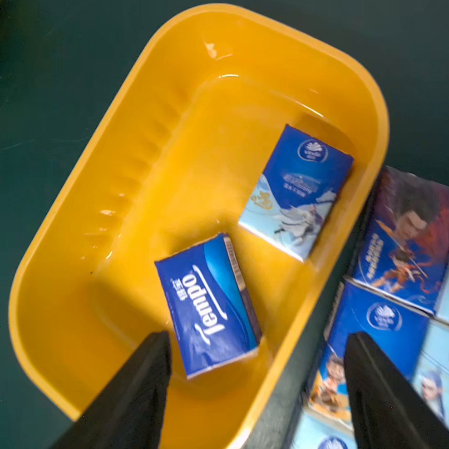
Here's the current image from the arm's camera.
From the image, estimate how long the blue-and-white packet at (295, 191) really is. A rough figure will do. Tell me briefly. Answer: The actual length of the blue-and-white packet at (295, 191) is close to 8 centimetres.
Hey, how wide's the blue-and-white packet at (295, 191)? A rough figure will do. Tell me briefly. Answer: The span of the blue-and-white packet at (295, 191) from edge to edge is 5 centimetres.
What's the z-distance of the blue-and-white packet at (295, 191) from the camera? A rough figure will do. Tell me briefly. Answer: From the lens, the blue-and-white packet at (295, 191) is about 21 centimetres away.
